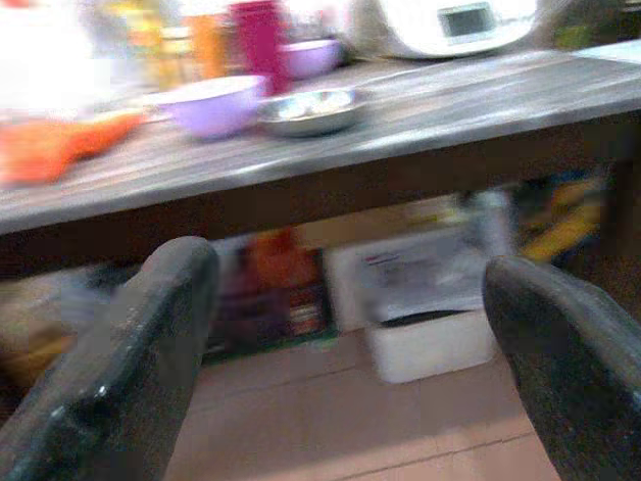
Question: Of the spot at pixel (60, 310) and the spot at pixel (240, 127), which one is farther from the camera?
Answer: The spot at pixel (60, 310).

Question: Along the viewing direction, how far away is the spot at pixel (554, 409) (cm)? Roughly is fine.
Answer: 7 cm.

Question: Give me the depth of the spot at pixel (433, 303). (in cm) Roughly is fine.
Answer: 90 cm.

Question: Work out which of the spot at pixel (523, 311) and the spot at pixel (381, 363) is closer to the camera.
Answer: The spot at pixel (523, 311).

Question: depth from camera for the spot at pixel (624, 78)
(in cm) Roughly is fine.
Answer: 53 cm.

